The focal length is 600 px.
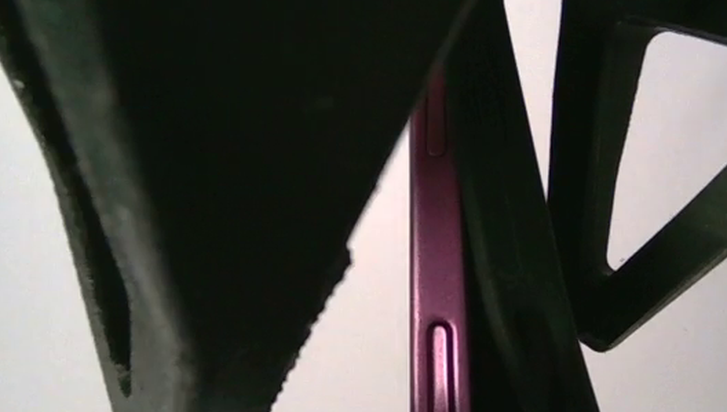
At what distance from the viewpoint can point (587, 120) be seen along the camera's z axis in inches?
4.41

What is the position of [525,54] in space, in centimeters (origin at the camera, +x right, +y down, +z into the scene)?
(11.4, -10.6, 41.5)

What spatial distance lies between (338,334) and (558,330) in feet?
1.424

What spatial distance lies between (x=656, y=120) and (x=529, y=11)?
0.116 m

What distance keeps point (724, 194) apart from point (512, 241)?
0.131 feet

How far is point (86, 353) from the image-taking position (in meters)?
0.589

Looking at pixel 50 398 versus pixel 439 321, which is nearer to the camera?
pixel 439 321

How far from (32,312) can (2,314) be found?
3.9 cm

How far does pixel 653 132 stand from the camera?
1.299ft

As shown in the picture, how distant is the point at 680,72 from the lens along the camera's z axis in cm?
38.5

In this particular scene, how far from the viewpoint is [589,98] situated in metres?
0.111

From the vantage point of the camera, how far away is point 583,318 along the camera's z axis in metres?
0.119

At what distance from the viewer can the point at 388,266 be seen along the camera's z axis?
47.5 cm

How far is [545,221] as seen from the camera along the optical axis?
0.085 meters

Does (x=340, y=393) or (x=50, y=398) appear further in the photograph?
(x=50, y=398)

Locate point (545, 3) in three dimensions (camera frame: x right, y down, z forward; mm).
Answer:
(126, -139, 405)

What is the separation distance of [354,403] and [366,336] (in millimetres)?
62

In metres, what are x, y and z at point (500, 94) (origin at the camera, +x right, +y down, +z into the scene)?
(0.022, -0.018, 0.093)

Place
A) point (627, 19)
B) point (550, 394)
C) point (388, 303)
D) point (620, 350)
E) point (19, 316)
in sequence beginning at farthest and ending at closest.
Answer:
point (19, 316)
point (388, 303)
point (620, 350)
point (627, 19)
point (550, 394)

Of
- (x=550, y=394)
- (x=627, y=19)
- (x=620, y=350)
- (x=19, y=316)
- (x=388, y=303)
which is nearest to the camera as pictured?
(x=550, y=394)

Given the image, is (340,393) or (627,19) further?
(340,393)

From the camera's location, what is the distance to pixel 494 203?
3.35 inches

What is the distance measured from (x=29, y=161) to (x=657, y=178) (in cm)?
53.8
